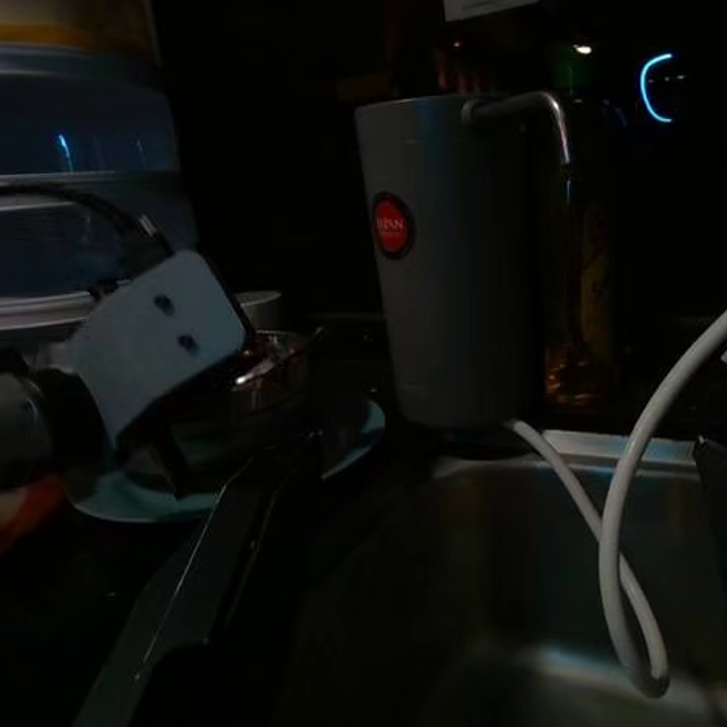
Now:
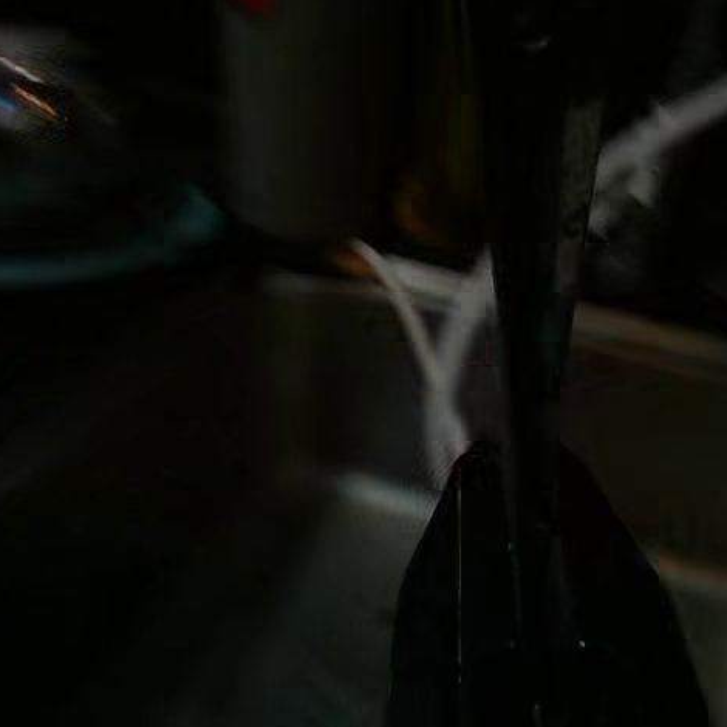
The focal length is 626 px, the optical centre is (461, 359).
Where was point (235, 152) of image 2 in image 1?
[399, 362]
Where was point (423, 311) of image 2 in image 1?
[577, 473]
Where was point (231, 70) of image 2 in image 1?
[389, 300]
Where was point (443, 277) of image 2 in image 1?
[593, 441]
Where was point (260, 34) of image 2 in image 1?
[408, 270]
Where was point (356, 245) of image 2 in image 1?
[514, 425]
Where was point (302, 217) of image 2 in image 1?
[460, 407]
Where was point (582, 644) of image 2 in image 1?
on the gripper
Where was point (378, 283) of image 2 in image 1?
[535, 455]
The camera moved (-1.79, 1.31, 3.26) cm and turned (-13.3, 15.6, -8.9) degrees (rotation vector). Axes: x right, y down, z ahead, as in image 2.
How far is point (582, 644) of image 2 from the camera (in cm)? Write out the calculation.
In image 1: it moves with the camera, so can't triangulate
Depth ≈ 6.2 cm
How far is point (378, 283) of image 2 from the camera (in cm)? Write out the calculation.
In image 1: (535, 455)
Lens distortion: small
Corrected for the turn = (535, 455) rotated by (13.3, -15.6, 8.9) degrees = (359, 306)
Disparity in y = 306 - 283 = 23 px
Pixels from centre = 306 - 359 = -53 px
Depth = (focal length · move down - pixels from centre · move ahead) / disparity = (626 · 1.31 - (-53) · 3.26) / 23 = (820.06 - (-172.78)) / 23 = 992.84 / 23 = 43.2 cm
